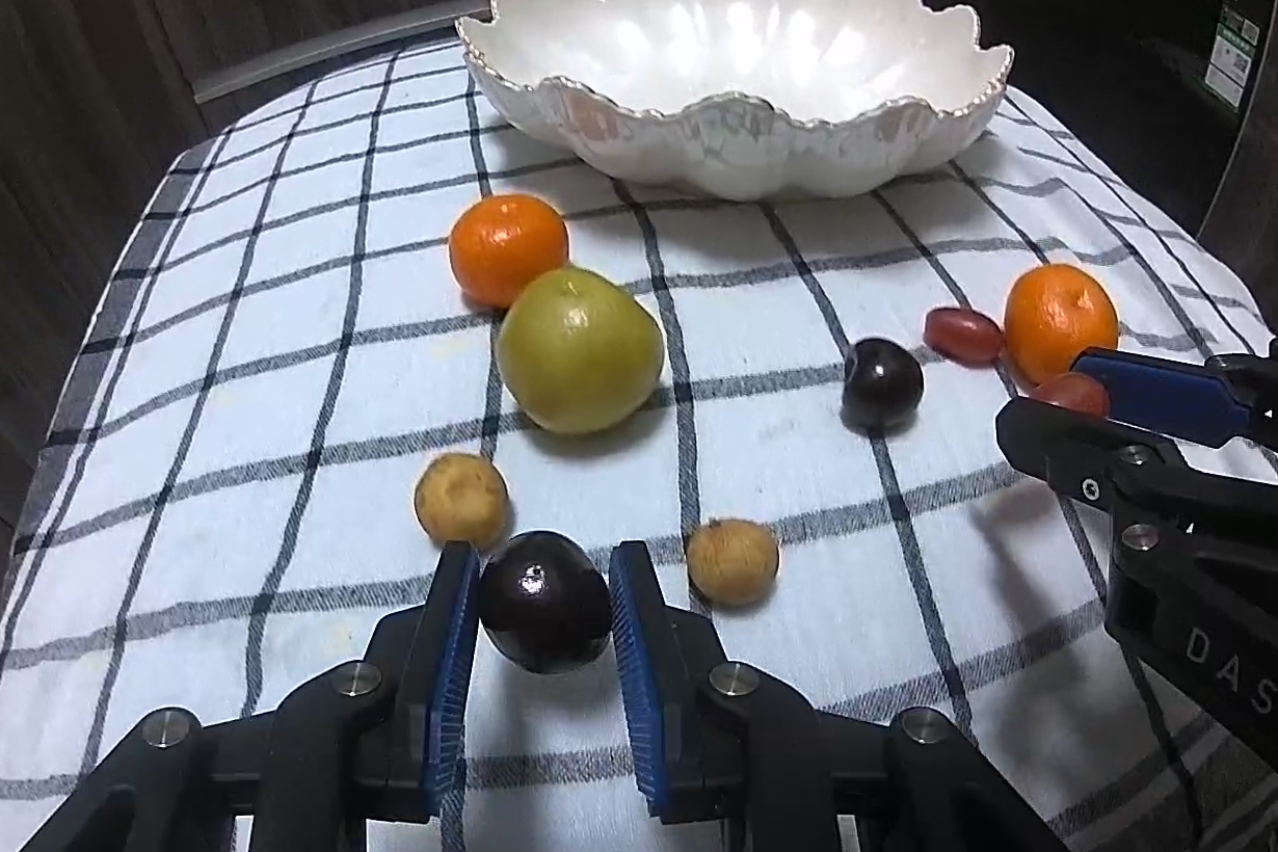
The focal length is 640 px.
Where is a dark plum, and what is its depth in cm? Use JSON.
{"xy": [544, 603], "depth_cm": 11.2}
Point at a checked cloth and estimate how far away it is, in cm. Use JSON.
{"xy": [302, 336], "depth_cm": 24.3}
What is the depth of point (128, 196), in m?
0.787
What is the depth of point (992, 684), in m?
0.123
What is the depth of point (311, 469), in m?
0.201
